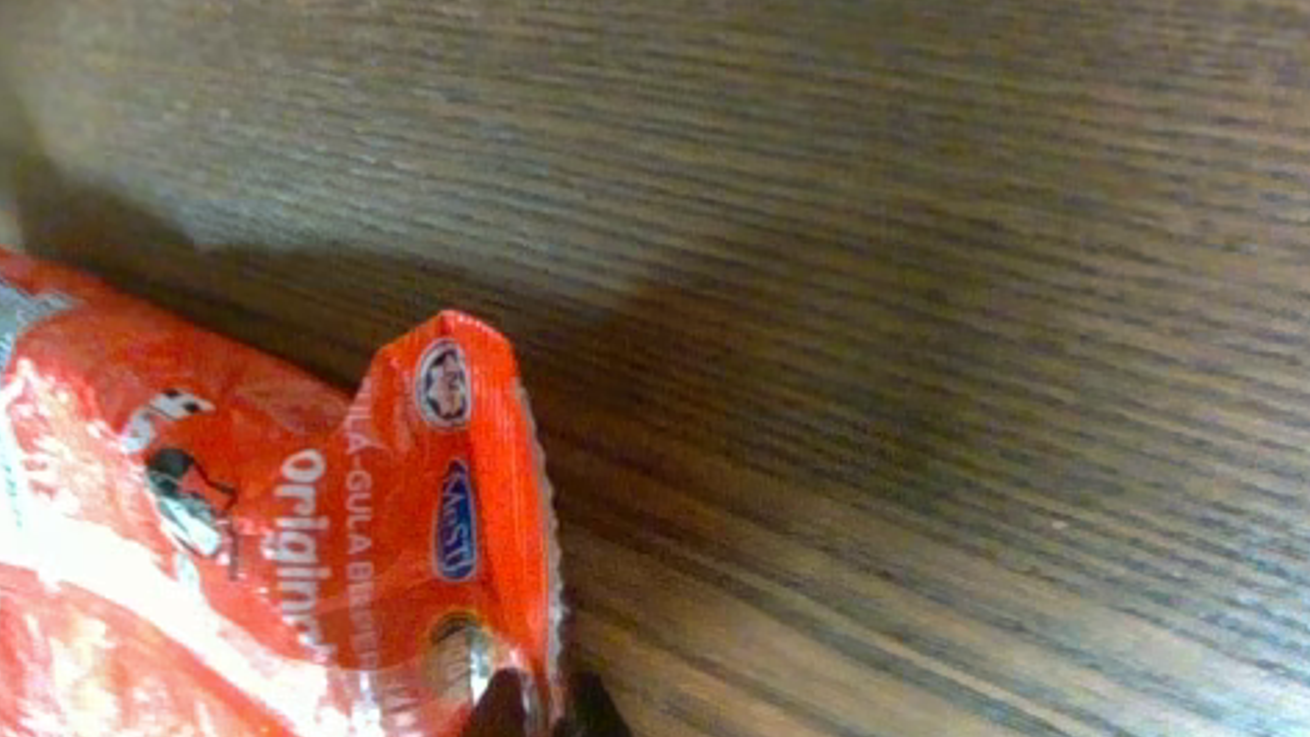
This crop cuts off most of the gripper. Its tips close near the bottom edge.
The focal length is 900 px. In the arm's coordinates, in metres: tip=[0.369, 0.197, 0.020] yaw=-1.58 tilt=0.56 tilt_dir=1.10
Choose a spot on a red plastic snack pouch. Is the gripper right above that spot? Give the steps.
Red plastic snack pouch: at (236, 552)
Spot straight below the gripper: (646, 612)
Error right in the image ≈ -0.037 m
Error up in the image ≈ 0.014 m
Image right, in the arm's axes = (cos(yaw), sin(yaw)) = (cos(-1.58), sin(-1.58)) = (-0.009, -1.000)
Image up, in the arm's axes = (-sin(yaw), cos(yaw)) = (1.000, -0.009)
Move = error right × image right + error up × image up = -0.037 × (-0.009, -1.000) + 0.014 × (1.000, -0.009) = (0.014, 0.037) m
New position = tip + move = (0.369, 0.197) + (0.014, 0.037) = (0.383, 0.234) m
Distance to move = √(0.014² + 0.037²) = 0.040 m
Lined up (within 0.02 m)? 0.040 ≥ 0.02, so no
